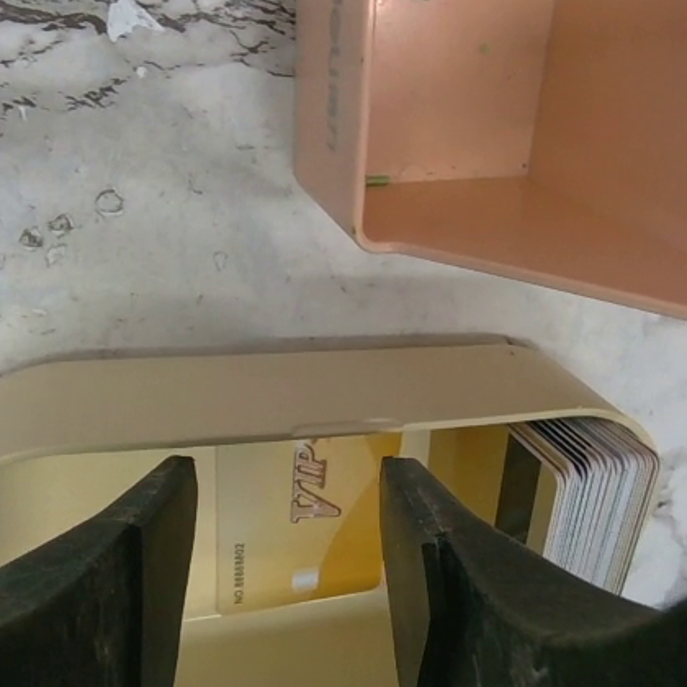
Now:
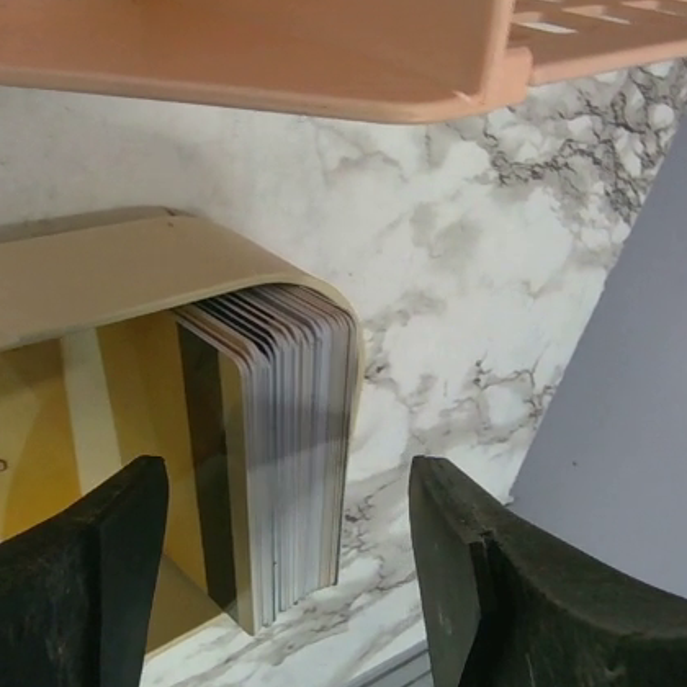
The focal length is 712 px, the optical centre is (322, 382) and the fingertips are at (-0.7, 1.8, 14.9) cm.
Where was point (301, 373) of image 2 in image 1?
[605, 497]
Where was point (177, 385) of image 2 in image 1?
[495, 483]
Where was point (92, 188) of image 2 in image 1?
[454, 315]
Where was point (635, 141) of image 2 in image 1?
out of view
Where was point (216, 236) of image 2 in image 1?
[547, 367]
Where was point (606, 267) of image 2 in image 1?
out of view
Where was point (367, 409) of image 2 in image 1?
[643, 540]
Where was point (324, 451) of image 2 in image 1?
[607, 570]
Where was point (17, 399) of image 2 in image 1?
[362, 466]
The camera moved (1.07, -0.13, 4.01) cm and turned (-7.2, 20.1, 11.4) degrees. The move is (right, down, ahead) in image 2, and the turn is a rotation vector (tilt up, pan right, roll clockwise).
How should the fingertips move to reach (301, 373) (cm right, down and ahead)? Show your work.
Match in image 1: (605, 497)
Lens distortion: small
Without the rotation = (605, 497) rotated by (7.2, -20.1, -11.4) degrees = (349, 372)
Disparity in x = 349 − 301 = 48 px
Pixels from centre = 349 − 322 = 27 px
Depth = (focal length × move right − pixels from centre × move ahead) ÷ disparity = (712 × 1.07 − 27 × 4.01) ÷ 48 = (761.84 − 108.27) ÷ 48 = 653.57 ÷ 48 = 13.6 cm
Right of the camera = (x − centre x) × depth ÷ focal length = (301 − 322) × 13.6 ÷ 712 = -0.4 cm
Down from the camera = (y − centre y) × depth ÷ focal length = (373 − 382) × 13.6 ÷ 712 = -0.2 cm
Offset = (right, down, depth) − fingertips = (-0.4, -0.2, 13.6) − (-0.7, 1.8, 14.9) = (0.3, -2.0, -1.3) cm
Between the fingers? no
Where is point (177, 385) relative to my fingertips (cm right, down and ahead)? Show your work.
Match in image 1: (495, 483)
Lens distortion: small
Without the rotation = (495, 483) rotated by (7.2, -20.1, -11.4) degrees = (250, 381)
Disparity in x = 250 − 177 = 73 px
Pixels from centre = 250 − 322 = -72 px
Depth = (focal length × move right − pixels from centre × move ahead) ÷ disparity = (712 × 1.07 − (-72) × 4.01) ÷ 73 = (761.84 − (-288.72)) ÷ 73 = 1050.56 ÷ 73 = 14.4 cm
Right of the camera = (x − centre x) × depth ÷ focal length = (177 − 322) × 14.4 ÷ 712 = -2.9 cm
Down from the camera = (y − centre y) × depth ÷ focal length = (385 − 382) × 14.4 ÷ 712 = 0.1 cm
Offset = (right, down, depth) − fingertips = (-2.9, 0.1, 14.4) − (-0.7, 1.8, 14.9) = (-2.2, -1.7, -0.5) cm
Between the fingers? maybe
